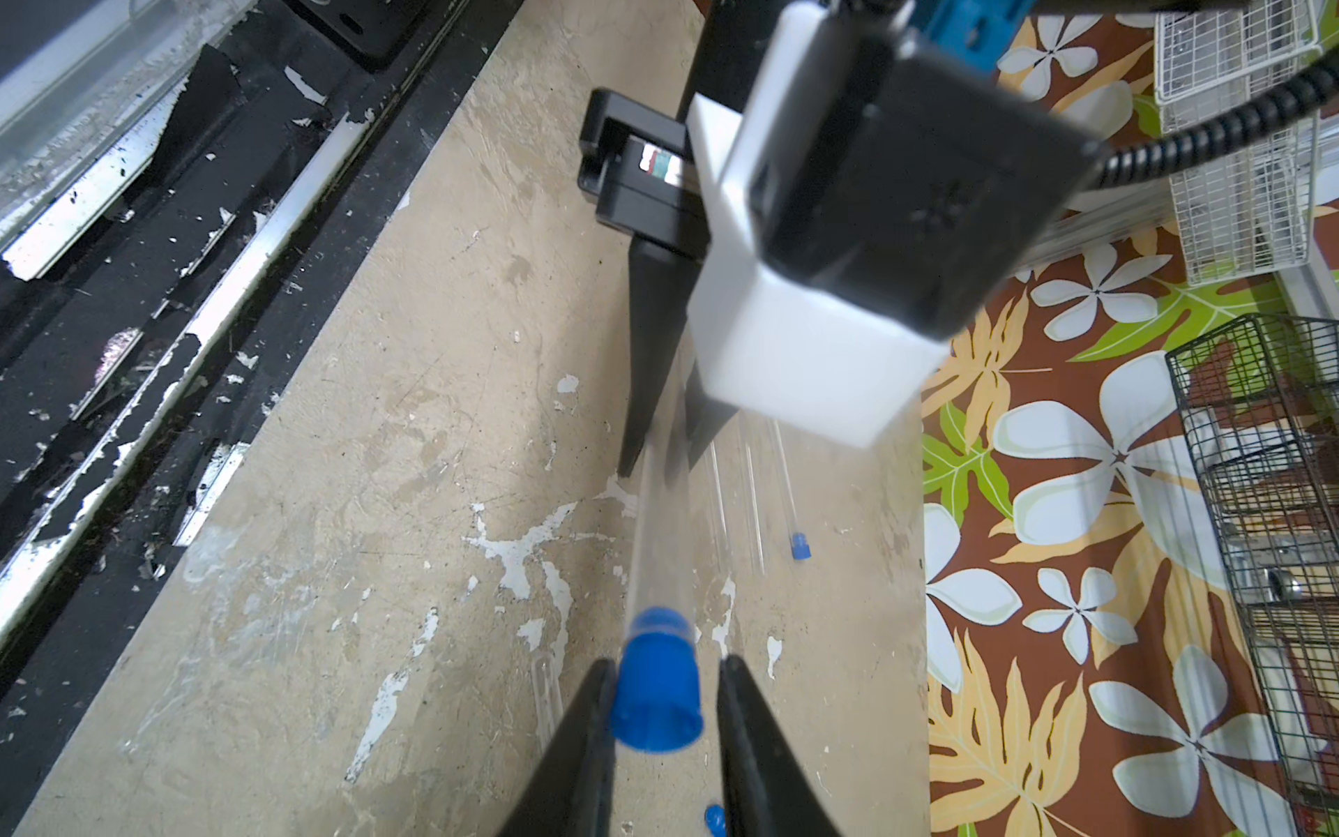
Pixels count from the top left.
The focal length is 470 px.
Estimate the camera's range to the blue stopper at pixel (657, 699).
8 centimeters.

